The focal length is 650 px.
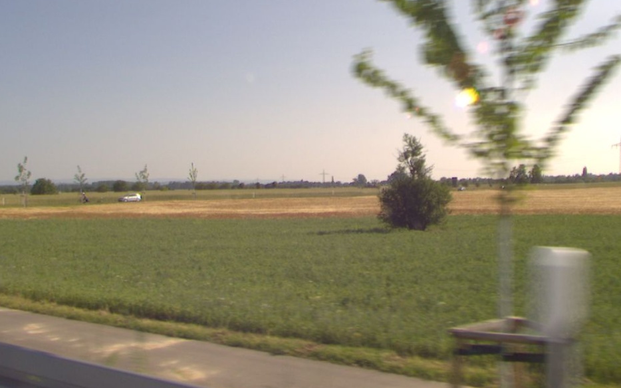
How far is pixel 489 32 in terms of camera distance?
4.49 metres

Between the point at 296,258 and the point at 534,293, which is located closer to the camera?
the point at 534,293

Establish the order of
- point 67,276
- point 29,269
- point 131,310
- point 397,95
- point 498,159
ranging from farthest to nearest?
point 29,269
point 67,276
point 131,310
point 397,95
point 498,159

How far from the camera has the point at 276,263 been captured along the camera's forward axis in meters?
26.7

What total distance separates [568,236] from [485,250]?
28.2ft

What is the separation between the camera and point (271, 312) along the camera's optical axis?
1647 centimetres

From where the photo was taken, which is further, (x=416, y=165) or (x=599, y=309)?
(x=416, y=165)

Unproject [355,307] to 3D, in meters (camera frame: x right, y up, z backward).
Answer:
(1.13, -2.74, -16.33)

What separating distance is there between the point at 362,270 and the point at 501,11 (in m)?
19.5

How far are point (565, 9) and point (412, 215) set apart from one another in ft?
130

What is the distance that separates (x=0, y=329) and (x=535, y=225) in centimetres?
3685

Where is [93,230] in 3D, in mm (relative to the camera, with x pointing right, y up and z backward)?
(-14625, -2377, -44389)

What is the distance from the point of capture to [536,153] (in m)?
4.55

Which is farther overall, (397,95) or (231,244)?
(231,244)

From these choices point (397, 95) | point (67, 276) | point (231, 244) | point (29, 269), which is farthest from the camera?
point (231, 244)

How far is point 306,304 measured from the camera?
59.3ft

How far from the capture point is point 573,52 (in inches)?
168

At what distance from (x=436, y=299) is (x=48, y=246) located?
984 inches

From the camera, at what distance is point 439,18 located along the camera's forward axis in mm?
4394

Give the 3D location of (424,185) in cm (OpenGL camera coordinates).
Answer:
(770, 53, -4371)

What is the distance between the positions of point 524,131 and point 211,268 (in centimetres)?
2197

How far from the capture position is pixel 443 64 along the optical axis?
445 cm

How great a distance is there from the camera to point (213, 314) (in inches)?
667
